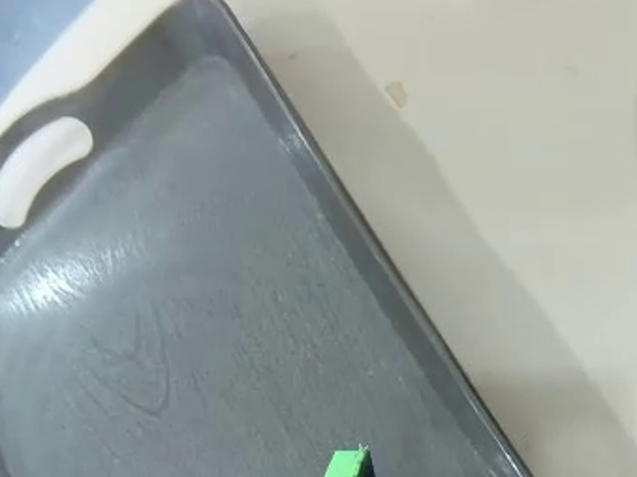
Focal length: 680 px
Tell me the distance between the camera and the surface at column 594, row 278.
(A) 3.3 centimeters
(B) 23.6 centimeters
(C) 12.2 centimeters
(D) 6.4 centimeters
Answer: (B) 23.6 centimeters
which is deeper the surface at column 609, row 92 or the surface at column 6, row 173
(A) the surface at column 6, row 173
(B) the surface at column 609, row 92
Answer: (A) the surface at column 6, row 173
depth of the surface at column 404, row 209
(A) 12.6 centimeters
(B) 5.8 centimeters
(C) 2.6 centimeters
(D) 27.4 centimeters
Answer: (D) 27.4 centimeters
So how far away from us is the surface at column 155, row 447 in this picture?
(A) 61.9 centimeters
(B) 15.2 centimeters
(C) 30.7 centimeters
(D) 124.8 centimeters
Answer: (C) 30.7 centimeters
